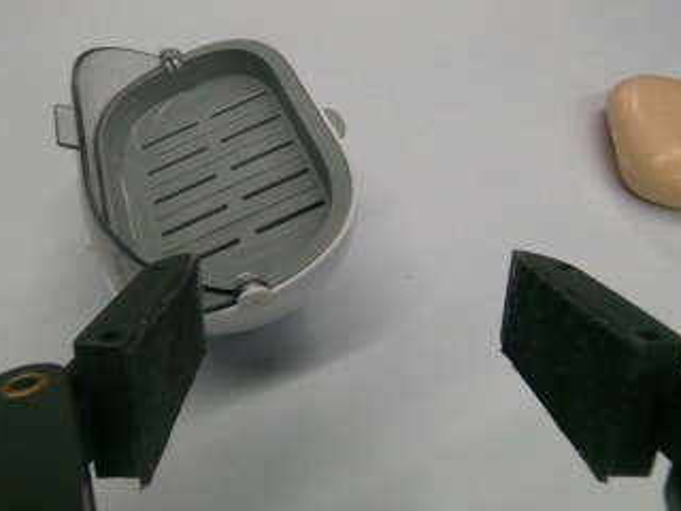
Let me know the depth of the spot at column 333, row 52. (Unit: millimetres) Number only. 293
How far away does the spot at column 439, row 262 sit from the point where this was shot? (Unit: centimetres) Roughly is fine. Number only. 20
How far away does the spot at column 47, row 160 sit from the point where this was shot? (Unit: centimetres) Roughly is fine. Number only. 22
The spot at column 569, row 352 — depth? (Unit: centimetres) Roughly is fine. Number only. 8
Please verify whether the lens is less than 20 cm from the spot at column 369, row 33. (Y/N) N.
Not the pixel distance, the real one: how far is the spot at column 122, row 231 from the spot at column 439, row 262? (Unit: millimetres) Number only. 129
